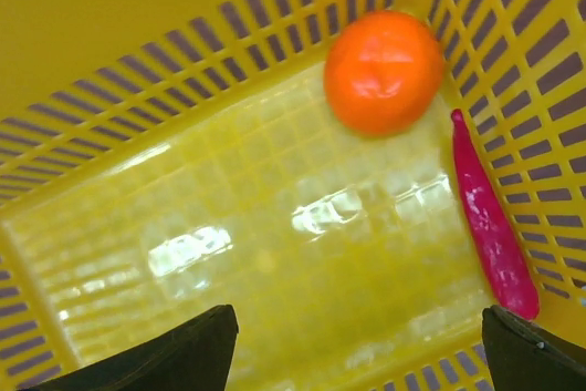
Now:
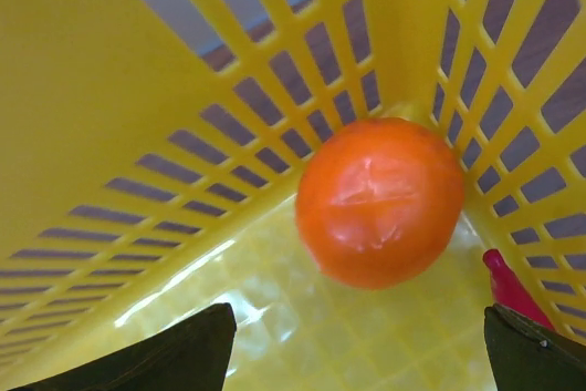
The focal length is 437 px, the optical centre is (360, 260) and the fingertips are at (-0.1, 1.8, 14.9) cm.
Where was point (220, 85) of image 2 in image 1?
out of view
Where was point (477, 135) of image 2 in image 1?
[458, 26]
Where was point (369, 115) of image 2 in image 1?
[385, 13]
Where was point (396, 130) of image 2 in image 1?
[405, 20]
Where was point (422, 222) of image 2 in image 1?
[414, 84]
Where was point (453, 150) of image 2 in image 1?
[439, 45]
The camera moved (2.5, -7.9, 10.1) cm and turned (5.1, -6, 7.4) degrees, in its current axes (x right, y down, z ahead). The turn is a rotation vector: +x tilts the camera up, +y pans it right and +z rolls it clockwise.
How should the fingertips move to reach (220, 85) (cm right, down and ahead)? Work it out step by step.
Match in image 1: out of view, so can't triangulate
Estimated depth: about 13.9 cm
Right of the camera = (x - centre x) * depth / focal length = (220 - 360) * 13.9 / 437 = -4.5 cm
Down from the camera = (y - centre y) * depth / focal length = (85 - 260) * 13.9 / 437 = -5.6 cm
From the fingertips = (right, down, depth) - fingertips = (-4.5, -5.6, 13.9) - (-0.1, 1.8, 14.9) = (-4.4, -7.4, -1.0) cm
Between the fingers? no
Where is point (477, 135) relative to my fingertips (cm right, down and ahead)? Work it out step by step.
Match in image 1: (458, 26)
Lens distortion: small
Without the rotation = (458, 26) rotated by (-5.1, 6, -7.4) degrees = (473, 56)
Shift in y = 56 - 135 = -79 px
Pixels from centre = 56 - 260 = -204 px
Depth = (focal length * move down - pixels from centre * move ahead) / shift = (437 * (-7.9) - (-204) * 10.1) / (-79) = (-3452.3 - (-2060.4)) / (-79) = -1391.9 / (-79) = 17.6 cm
Right of the camera = (x - centre x) * depth / focal length = (477 - 360) * 17.6 / 437 = 4.7 cm
Down from the camera = (y - centre y) * depth / focal length = (135 - 260) * 17.6 / 437 = -5.0 cm
From the fingertips = (right, down, depth) - fingertips = (4.7, -5.0, 17.6) - (-0.1, 1.8, 14.9) = (4.8, -6.8, 2.7) cm
Between the fingers? no
